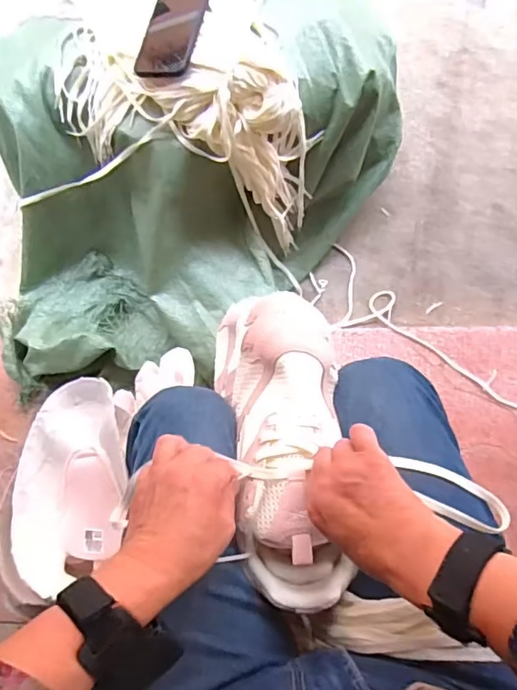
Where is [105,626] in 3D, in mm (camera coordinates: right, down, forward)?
(-88, 162, 294)

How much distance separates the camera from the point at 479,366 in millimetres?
906

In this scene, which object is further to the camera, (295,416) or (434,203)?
(434,203)

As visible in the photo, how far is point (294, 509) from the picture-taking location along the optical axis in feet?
1.388

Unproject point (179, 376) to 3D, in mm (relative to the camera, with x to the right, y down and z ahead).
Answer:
(-122, 49, 798)

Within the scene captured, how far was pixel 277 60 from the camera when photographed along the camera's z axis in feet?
2.589

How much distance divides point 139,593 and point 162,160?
0.645m

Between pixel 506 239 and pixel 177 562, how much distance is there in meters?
0.888

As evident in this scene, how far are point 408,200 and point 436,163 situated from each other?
100 millimetres

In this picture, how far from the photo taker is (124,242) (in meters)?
0.978

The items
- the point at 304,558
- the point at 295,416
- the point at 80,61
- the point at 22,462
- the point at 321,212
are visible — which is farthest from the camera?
the point at 321,212

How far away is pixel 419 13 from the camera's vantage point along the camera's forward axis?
123.2 centimetres

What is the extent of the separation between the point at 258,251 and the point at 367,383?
47.7 cm

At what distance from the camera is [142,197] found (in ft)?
2.815

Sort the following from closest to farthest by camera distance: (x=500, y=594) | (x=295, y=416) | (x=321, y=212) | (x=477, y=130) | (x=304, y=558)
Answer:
(x=500, y=594), (x=304, y=558), (x=295, y=416), (x=321, y=212), (x=477, y=130)

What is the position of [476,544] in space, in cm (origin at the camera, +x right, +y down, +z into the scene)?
(12.9, 11.8, 30.7)

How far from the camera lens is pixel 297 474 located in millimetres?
431

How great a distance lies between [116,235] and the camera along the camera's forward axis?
97.1cm

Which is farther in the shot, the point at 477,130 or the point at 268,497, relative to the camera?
the point at 477,130

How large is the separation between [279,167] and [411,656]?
2.227 ft

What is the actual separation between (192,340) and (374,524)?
1.919 ft

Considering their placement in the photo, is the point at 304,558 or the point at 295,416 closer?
the point at 304,558

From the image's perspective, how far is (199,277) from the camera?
89.0 centimetres
